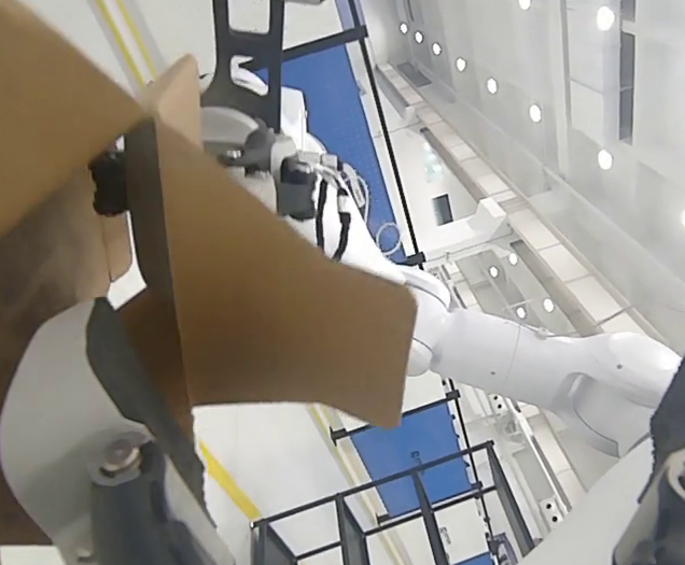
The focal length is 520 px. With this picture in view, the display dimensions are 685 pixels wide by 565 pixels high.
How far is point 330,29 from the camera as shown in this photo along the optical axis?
109.80 inches

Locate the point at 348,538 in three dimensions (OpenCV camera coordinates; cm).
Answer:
(1.8, 102.0, 200.5)

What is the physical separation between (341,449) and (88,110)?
4.57 meters

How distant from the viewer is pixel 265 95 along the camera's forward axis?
0.29 m

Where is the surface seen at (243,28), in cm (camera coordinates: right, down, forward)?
(-5.2, -13.4, 28.8)

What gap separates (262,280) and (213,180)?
2.4 cm

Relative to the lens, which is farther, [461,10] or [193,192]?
[461,10]

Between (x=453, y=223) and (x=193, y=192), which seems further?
(x=453, y=223)

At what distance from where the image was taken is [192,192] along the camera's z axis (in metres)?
0.11

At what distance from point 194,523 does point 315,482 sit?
3.52 metres

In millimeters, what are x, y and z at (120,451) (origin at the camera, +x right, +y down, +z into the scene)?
(-36, 28, 87)

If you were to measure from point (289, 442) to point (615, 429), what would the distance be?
2.81 m

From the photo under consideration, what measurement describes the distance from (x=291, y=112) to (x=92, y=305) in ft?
0.87

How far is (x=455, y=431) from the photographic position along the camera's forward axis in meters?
3.99

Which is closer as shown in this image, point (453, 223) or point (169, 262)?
point (169, 262)

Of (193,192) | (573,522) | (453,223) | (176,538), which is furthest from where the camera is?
(453,223)

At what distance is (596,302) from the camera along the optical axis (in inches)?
208.04

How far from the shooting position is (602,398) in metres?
0.54

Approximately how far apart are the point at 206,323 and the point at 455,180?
260.09 inches

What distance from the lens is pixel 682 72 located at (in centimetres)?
386.3

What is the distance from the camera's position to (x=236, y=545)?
202.2 cm

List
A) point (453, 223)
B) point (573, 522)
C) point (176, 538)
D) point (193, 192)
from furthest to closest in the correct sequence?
point (453, 223)
point (573, 522)
point (193, 192)
point (176, 538)

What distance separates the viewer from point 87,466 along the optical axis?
0.09m
